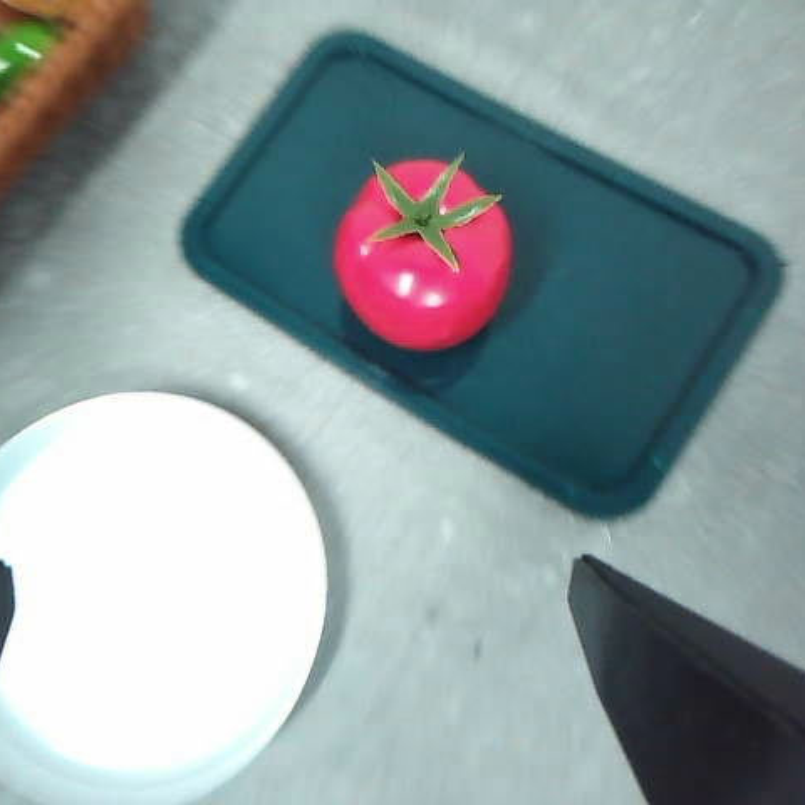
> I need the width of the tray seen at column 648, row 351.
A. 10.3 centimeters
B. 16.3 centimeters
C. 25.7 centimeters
B. 16.3 centimeters
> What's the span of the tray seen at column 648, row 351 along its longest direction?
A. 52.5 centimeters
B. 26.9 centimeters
B. 26.9 centimeters
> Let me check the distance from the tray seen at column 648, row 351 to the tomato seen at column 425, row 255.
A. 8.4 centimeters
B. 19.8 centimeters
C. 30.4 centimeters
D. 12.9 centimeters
D. 12.9 centimeters
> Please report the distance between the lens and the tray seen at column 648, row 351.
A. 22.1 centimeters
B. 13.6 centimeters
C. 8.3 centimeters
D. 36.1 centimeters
D. 36.1 centimeters
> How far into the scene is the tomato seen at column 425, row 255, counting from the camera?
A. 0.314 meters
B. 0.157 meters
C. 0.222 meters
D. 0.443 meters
A. 0.314 meters
